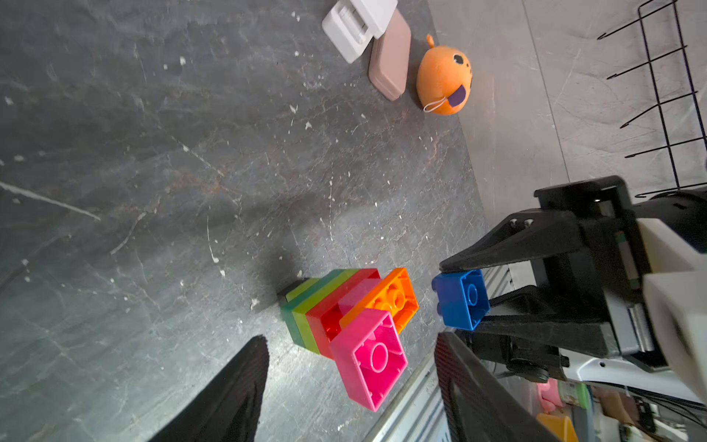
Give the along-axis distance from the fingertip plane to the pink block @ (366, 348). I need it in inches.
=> 0.7 inches
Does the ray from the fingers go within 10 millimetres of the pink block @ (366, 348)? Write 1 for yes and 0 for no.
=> 0
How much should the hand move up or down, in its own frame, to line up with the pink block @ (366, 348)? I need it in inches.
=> down by 0.9 inches
